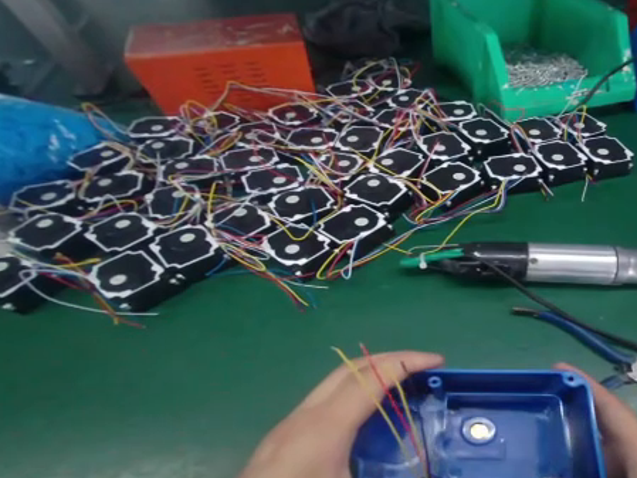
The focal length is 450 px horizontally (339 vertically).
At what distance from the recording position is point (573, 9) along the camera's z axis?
1.474 ft

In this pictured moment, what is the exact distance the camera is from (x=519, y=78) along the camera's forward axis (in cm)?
45.7

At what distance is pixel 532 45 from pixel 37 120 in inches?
22.29

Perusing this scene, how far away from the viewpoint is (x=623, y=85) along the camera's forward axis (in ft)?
1.329

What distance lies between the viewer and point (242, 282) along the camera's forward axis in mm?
381

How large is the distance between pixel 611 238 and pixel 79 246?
0.426 meters

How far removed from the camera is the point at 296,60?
486 mm

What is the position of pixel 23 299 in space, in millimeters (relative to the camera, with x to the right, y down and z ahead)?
(-205, 61, 414)

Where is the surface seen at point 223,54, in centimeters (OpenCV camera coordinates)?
(-8.3, -23.5, 48.8)

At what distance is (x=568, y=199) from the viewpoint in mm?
368

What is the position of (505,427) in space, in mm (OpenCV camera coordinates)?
(91, 128, 207)

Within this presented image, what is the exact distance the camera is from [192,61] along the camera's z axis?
49.5cm

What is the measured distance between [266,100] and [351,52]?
208 mm

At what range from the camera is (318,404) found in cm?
18.5

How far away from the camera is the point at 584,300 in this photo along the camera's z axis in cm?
29.7

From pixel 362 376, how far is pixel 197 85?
1.476 ft

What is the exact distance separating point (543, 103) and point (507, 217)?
17.2 cm
